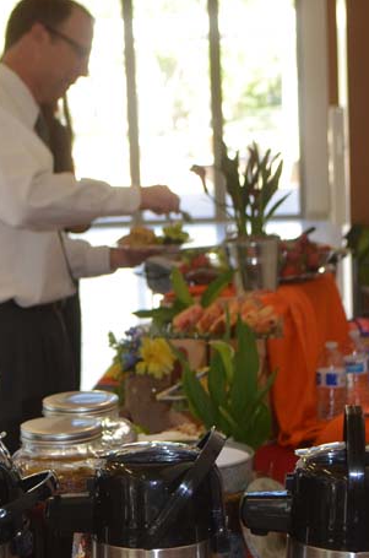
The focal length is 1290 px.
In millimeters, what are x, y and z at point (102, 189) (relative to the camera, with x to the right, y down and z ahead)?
(-204, -220, 3211)

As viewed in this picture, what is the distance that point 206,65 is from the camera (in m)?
14.9

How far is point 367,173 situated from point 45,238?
4428 millimetres

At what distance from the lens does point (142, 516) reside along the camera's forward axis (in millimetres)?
1155

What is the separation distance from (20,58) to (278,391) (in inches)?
47.1

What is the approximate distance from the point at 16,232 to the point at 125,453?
6.98 ft

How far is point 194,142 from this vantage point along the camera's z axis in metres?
15.1

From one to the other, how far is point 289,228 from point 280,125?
1.47 metres

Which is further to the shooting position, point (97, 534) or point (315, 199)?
point (315, 199)

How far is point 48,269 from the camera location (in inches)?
132

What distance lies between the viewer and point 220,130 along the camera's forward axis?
49.3 feet

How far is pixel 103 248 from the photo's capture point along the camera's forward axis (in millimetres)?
3687

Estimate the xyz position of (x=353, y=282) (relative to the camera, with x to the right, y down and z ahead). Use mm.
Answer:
(954, 25, 7408)

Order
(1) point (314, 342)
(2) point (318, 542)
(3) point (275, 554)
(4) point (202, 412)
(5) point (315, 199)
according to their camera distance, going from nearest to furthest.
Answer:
(2) point (318, 542) < (3) point (275, 554) < (4) point (202, 412) < (1) point (314, 342) < (5) point (315, 199)

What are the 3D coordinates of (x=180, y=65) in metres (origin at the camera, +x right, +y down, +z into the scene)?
(-0.05, -2.42, 14.96)

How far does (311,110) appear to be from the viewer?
1459cm

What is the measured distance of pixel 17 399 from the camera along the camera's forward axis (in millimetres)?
3315

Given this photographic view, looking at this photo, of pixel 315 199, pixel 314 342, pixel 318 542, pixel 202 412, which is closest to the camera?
pixel 318 542

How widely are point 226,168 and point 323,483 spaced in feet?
8.77

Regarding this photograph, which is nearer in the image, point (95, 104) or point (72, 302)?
point (72, 302)

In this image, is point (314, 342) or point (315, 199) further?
point (315, 199)

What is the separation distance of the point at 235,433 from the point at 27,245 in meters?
1.12

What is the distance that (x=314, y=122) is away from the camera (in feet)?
47.9
